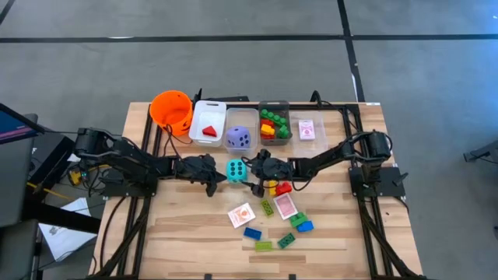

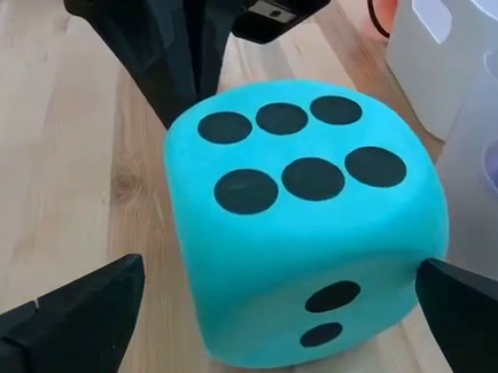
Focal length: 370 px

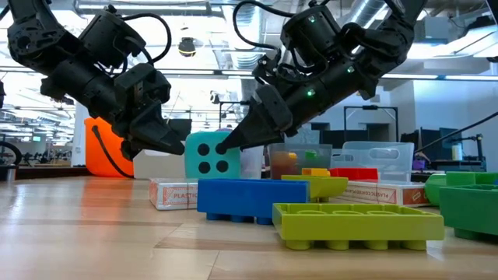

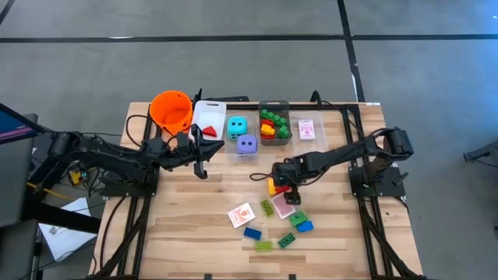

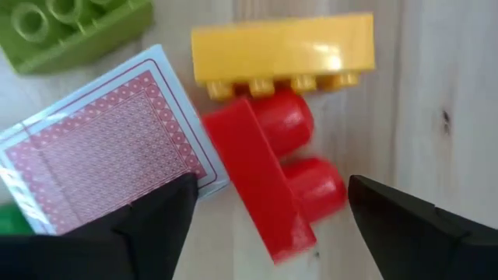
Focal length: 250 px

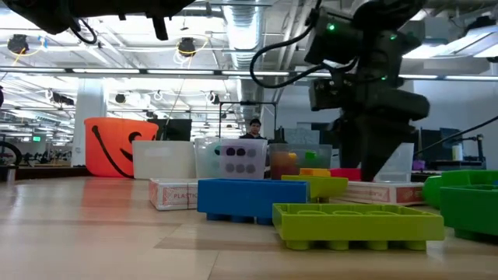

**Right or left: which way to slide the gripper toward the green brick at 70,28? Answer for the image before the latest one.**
left

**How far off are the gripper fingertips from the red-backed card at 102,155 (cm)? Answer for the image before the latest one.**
7.2 centimeters

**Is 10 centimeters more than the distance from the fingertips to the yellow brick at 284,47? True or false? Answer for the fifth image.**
true

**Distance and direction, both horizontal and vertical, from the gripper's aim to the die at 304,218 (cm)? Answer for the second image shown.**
0.3 centimeters to the right; 2.1 centimeters up

